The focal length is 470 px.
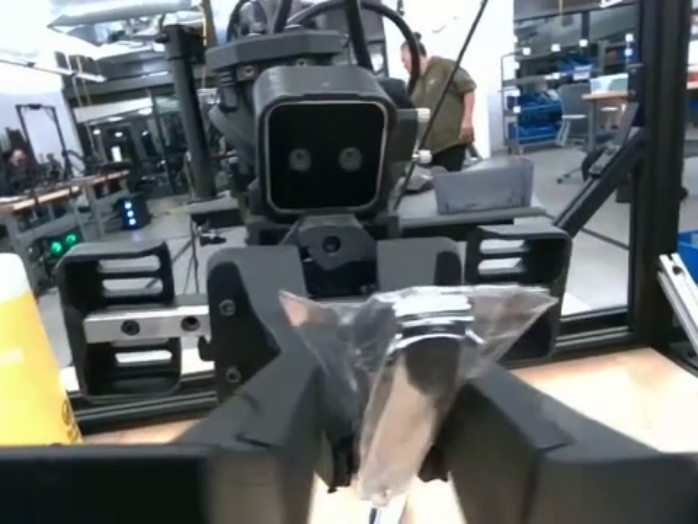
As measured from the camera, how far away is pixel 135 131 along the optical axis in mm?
4989

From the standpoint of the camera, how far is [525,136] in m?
5.305

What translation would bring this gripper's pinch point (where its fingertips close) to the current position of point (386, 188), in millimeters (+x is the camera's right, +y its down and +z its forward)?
(9, -49, 78)

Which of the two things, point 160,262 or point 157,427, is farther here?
point 157,427

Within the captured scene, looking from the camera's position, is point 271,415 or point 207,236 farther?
point 207,236

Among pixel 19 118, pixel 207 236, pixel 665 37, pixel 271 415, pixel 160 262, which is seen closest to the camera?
pixel 271 415

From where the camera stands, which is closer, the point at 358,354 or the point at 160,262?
the point at 358,354

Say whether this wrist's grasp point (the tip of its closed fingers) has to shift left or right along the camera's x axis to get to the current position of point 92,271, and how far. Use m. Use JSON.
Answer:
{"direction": "left", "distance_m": 0.095}

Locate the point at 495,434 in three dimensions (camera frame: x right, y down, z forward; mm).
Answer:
(22, 26, 72)

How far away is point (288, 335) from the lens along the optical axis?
128mm

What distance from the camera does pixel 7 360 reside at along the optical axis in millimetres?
376

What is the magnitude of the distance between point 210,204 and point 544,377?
828 millimetres

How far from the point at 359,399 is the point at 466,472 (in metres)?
0.023

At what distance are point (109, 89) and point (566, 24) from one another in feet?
16.307

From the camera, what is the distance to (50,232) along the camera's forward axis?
425.0 cm

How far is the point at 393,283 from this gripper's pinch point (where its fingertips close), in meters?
0.046

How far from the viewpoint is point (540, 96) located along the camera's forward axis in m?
5.234

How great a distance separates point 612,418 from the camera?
42.4 centimetres

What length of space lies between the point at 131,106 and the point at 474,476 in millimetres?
5689

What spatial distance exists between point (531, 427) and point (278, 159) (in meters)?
0.135

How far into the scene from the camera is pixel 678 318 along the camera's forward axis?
0.488 meters

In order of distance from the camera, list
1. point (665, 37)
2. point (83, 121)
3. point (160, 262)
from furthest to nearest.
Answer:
point (83, 121) → point (665, 37) → point (160, 262)

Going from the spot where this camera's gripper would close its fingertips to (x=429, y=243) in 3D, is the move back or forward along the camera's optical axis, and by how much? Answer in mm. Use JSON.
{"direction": "forward", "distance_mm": 51}

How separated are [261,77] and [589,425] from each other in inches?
6.46

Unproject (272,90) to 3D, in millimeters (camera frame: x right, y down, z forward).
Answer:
(-27, -61, 166)

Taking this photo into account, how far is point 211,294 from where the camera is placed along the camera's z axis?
5.82 inches

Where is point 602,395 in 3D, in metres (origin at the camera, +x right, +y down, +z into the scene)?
(0.243, 0.128, 0.458)
